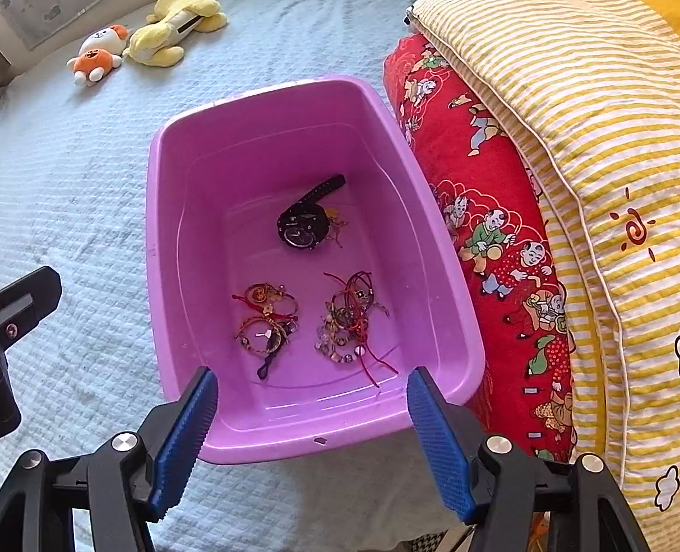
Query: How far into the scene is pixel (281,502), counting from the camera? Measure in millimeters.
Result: ~363mm
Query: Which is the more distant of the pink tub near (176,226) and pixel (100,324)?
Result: pixel (100,324)
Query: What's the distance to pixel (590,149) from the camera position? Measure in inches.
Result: ~6.9in
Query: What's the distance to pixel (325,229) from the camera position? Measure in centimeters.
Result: ~45.3cm
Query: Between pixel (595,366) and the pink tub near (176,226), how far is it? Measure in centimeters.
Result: ~39.9cm
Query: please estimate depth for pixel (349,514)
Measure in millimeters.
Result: ~358mm
